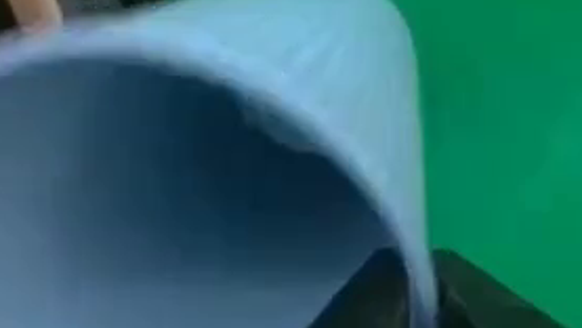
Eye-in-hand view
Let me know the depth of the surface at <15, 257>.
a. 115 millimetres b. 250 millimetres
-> a.
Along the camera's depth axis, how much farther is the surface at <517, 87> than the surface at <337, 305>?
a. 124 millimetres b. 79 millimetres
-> a.
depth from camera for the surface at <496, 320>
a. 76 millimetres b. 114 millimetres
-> a.
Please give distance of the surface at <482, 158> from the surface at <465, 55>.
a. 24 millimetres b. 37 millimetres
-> b.
